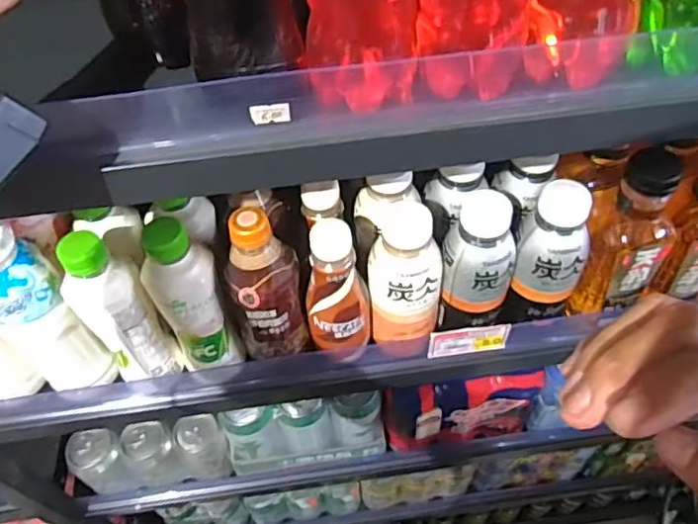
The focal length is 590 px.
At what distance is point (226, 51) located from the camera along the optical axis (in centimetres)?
30.2

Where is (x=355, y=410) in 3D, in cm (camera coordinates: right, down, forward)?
(0.8, 17.5, 69.6)

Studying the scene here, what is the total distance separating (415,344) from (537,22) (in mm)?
324

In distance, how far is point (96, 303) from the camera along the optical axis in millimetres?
452

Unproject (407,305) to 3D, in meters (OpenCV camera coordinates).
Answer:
(0.050, 0.036, 0.500)

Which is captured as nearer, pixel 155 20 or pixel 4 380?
pixel 155 20

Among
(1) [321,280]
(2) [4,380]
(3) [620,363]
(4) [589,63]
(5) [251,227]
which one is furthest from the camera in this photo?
(2) [4,380]

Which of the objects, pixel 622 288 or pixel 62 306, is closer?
pixel 62 306

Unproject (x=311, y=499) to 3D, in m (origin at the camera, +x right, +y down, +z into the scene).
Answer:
(-0.060, 0.387, 0.962)

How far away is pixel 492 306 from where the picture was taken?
1.762ft

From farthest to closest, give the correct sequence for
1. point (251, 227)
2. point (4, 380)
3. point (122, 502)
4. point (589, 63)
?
point (122, 502), point (4, 380), point (251, 227), point (589, 63)

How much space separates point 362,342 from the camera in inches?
21.81

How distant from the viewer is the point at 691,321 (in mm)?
182

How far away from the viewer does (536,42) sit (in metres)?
0.33

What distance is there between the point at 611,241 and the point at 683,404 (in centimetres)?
37.0

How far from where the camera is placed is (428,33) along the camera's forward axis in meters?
0.32

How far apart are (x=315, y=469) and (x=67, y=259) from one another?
48.7 centimetres

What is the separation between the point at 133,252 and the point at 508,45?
328mm

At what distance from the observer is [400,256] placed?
1.588ft

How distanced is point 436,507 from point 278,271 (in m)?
0.76

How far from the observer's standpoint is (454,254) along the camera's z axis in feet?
1.64

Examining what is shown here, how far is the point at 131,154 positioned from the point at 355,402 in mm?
446

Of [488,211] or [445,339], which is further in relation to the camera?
[445,339]
